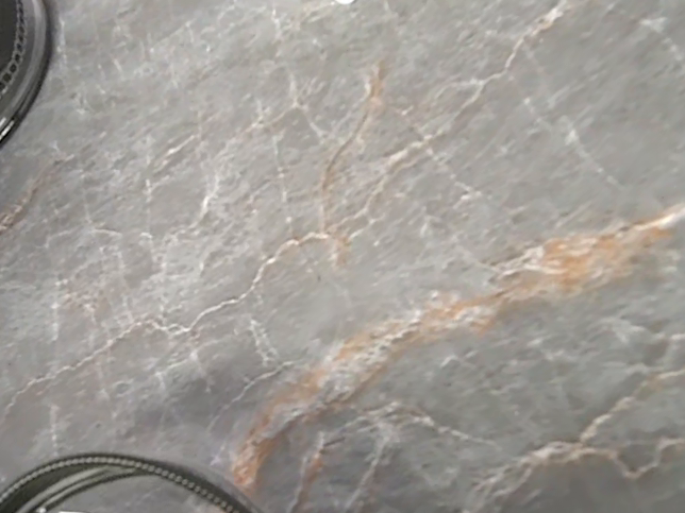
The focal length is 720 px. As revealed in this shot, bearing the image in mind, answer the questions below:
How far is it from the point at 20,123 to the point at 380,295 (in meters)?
0.132

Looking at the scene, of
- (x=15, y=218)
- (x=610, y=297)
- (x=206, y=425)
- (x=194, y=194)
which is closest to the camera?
(x=610, y=297)

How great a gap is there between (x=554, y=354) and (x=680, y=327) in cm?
2.0

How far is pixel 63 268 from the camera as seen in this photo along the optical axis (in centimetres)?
18.5

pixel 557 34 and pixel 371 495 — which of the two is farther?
pixel 557 34

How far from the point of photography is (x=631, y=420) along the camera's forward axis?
4.67 inches

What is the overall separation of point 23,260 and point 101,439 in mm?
59

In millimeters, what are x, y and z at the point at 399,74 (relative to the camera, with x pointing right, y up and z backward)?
(12, 36, -165)

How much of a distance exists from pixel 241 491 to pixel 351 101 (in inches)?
3.32

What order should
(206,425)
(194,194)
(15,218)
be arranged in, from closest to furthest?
(206,425)
(194,194)
(15,218)

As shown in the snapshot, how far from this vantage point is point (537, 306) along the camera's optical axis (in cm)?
13.3

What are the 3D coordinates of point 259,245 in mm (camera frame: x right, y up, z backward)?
(-19, 1, -163)

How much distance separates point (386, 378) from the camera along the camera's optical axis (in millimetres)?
138

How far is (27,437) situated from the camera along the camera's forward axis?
16.8 cm

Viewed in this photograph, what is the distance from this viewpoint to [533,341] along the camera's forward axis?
5.12 inches

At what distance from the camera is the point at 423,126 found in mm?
157

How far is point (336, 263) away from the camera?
153 millimetres

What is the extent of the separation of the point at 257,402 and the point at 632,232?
0.078 meters

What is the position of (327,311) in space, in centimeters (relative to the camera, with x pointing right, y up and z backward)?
(-0.3, -1.1, -14.9)

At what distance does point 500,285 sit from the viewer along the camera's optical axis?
0.449 ft

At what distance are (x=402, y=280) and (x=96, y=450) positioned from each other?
7.9 centimetres

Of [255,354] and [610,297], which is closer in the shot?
[610,297]

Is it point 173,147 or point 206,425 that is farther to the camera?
point 173,147
